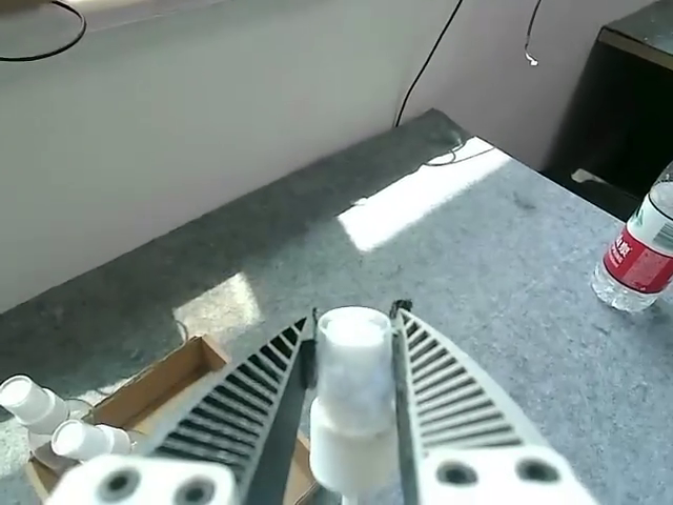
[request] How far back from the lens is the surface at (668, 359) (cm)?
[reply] Roughly 45.5 cm.
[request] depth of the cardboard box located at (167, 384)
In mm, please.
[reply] It's about 406 mm away.
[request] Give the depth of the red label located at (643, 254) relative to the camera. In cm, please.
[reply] Around 43.4 cm.
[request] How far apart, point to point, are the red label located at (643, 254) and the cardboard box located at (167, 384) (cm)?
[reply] Close to 43.8 cm.
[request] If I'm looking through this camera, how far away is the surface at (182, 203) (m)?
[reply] Depth: 0.527 m.
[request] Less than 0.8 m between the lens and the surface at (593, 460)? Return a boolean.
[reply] True
